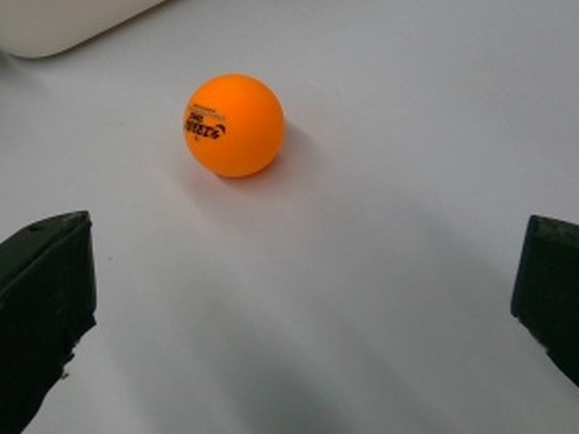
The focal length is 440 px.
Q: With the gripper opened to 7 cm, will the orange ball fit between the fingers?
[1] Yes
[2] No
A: [1]
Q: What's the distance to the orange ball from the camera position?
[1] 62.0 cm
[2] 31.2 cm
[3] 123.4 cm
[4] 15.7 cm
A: [4]
